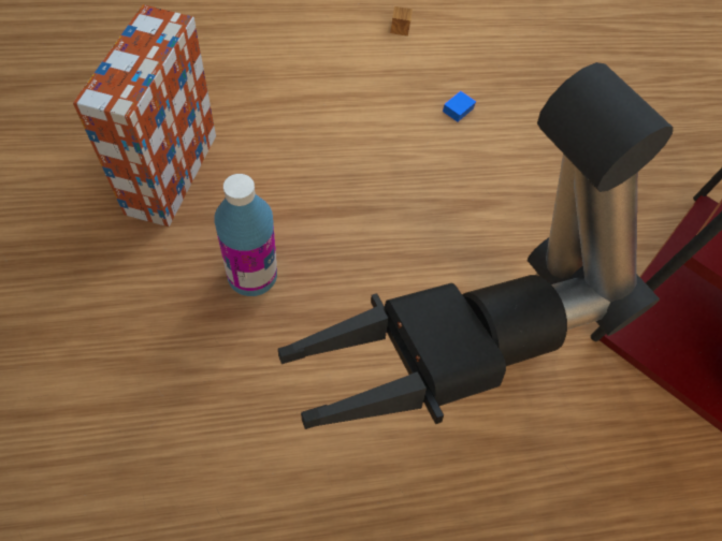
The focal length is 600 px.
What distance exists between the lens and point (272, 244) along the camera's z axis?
26.21 inches

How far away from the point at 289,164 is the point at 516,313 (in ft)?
1.54

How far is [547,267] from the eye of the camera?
0.61 meters

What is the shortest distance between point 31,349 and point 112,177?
0.22 m

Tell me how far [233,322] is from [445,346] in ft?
1.11

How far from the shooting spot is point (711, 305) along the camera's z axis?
0.76 meters

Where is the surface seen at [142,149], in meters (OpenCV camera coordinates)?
(-0.235, -0.130, 0.640)

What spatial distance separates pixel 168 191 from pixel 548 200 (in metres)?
0.52

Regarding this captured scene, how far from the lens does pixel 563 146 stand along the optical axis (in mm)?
366

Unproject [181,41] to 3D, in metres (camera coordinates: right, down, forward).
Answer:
(-0.200, -0.255, 0.662)

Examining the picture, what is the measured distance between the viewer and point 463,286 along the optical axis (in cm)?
76.3

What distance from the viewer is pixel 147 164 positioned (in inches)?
26.05

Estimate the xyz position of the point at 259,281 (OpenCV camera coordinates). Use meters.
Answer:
(-0.120, 0.013, 0.704)

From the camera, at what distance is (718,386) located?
27.88 inches

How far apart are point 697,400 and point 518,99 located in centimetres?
50.8

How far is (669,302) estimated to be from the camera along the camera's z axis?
76.0 centimetres

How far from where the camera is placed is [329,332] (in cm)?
46.9

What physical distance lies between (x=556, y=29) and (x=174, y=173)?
70.3 cm
